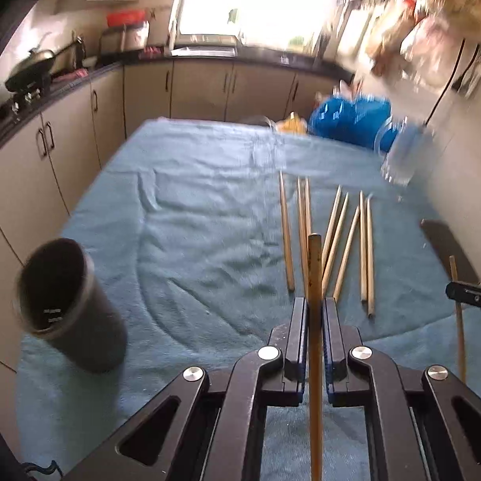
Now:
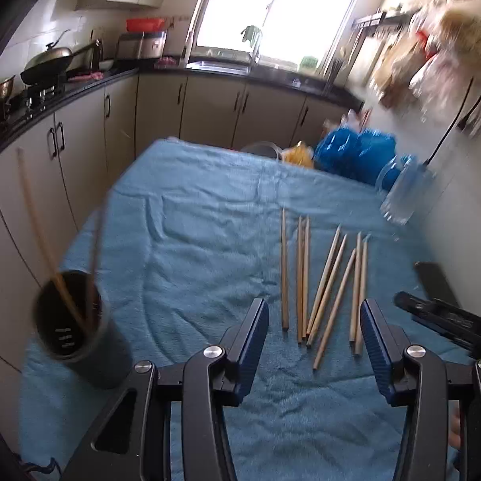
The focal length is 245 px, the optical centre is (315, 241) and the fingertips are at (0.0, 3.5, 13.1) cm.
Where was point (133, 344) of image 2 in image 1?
[127, 320]
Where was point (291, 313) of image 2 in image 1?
[296, 274]
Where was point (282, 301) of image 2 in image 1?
[286, 262]
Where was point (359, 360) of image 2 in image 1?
[374, 321]
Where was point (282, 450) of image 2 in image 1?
[297, 427]
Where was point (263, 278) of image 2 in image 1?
[264, 239]
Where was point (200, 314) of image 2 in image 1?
[198, 281]
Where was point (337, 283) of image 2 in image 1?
[343, 242]
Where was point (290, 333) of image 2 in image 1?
[297, 295]
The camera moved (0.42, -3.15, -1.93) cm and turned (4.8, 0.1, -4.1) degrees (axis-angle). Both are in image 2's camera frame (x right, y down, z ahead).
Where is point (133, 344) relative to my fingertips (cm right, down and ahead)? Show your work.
Same point in image 1: (127, 320)
Lens distortion: too large to triangulate
Depth by eye ~ 19.4 cm
Right of the camera ~ -19.8 cm
Down from the camera ~ 11.3 cm
Offset = (right, down, depth) - fingertips = (-19.8, 11.3, 19.4) - (0.0, 3.5, 13.1) = (-19.8, 7.8, 6.3) cm
Between the fingers? no
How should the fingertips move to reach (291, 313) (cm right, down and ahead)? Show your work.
Same point in image 1: (296, 274)
Lens distortion: too large to triangulate
Depth by eye ~ 30.7 cm
Right of the camera ~ -3.1 cm
Down from the camera ~ 9.4 cm
Offset = (right, down, depth) - fingertips = (-3.1, 9.4, 30.7) - (0.0, 3.5, 13.1) = (-3.1, 5.9, 17.6) cm
Between the fingers? no
